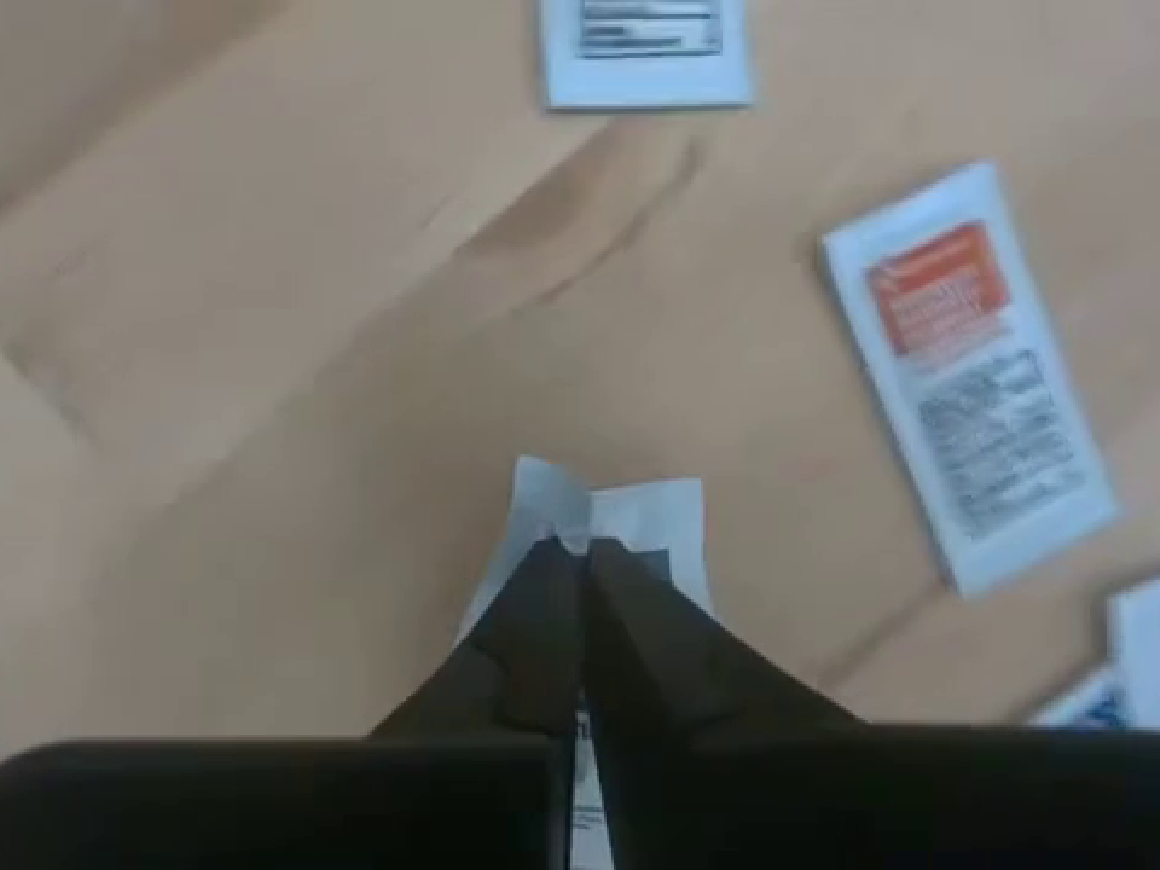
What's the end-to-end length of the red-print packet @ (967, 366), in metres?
0.063 m
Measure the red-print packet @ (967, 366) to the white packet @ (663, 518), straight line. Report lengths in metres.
0.055 m
